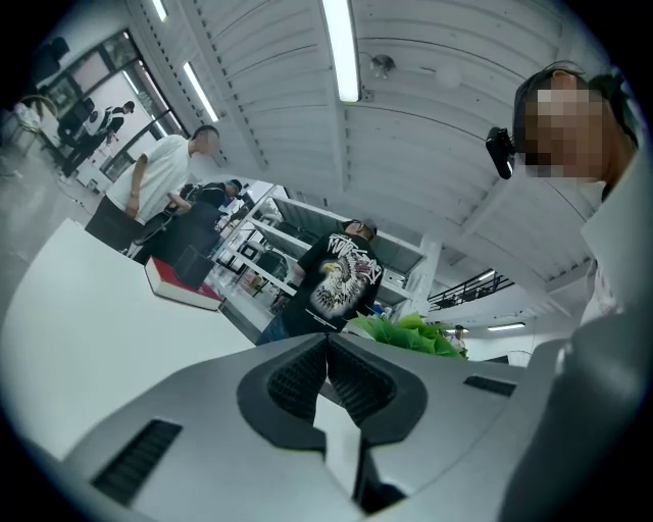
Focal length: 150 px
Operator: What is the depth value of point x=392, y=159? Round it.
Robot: 1.9 meters.
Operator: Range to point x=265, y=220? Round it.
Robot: 2.1 meters.
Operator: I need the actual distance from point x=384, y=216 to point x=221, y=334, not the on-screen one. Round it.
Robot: 3.2 meters.
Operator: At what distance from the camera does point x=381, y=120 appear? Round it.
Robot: 1.5 meters.
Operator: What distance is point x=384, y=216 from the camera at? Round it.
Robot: 3.0 meters.
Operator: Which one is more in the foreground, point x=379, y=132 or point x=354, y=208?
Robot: Point x=379, y=132.
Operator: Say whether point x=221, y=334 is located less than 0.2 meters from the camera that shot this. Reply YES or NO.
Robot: NO.
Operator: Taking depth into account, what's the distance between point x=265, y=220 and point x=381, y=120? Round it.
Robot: 2.1 meters.
